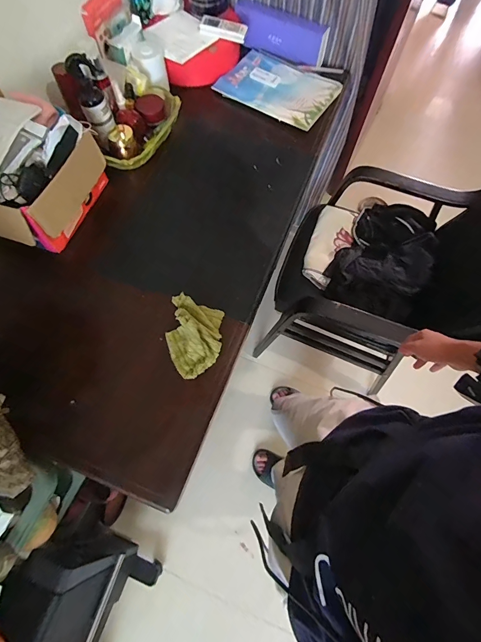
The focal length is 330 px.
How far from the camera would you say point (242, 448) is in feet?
4.235

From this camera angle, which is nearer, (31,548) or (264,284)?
(264,284)

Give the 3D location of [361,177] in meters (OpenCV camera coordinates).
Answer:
(0.389, -0.459, 1.050)

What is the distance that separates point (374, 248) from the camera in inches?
40.83

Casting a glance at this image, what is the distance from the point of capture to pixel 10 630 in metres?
0.684

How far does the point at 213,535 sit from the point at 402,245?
118.5 cm

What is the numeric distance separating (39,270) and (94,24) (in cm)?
56.9

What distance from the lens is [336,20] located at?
0.822 metres

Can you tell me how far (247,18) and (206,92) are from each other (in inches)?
9.24

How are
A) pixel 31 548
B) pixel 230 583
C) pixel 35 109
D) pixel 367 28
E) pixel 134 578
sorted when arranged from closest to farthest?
pixel 35 109 < pixel 31 548 < pixel 367 28 < pixel 134 578 < pixel 230 583

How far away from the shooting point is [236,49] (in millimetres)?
861

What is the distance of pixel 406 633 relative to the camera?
0.739 ft

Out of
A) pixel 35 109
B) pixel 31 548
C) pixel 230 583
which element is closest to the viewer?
pixel 35 109

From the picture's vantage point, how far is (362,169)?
3.437 feet

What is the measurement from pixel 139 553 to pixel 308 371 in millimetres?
860

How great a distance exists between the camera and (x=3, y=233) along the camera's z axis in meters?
0.638

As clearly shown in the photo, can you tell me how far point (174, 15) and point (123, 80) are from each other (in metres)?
0.268

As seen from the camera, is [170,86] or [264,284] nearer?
[264,284]

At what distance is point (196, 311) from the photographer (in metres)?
0.641

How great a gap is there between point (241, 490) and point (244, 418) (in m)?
0.256

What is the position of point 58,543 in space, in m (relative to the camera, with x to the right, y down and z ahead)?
(-0.442, 0.541, 0.825)

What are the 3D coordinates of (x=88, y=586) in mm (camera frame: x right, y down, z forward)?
(-393, 688, 882)

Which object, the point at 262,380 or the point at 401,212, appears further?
the point at 262,380
